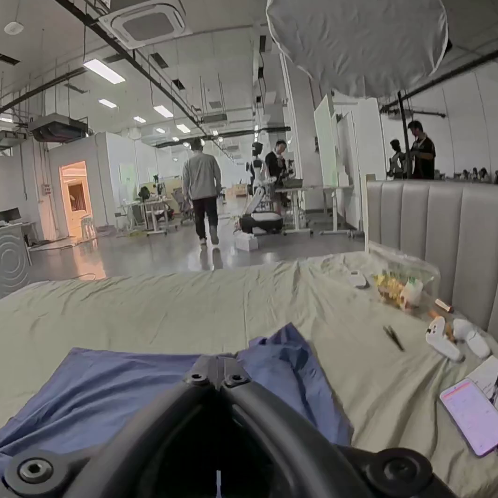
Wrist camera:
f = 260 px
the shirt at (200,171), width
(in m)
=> 0.564 m.
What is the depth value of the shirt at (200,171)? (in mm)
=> 3840 mm.
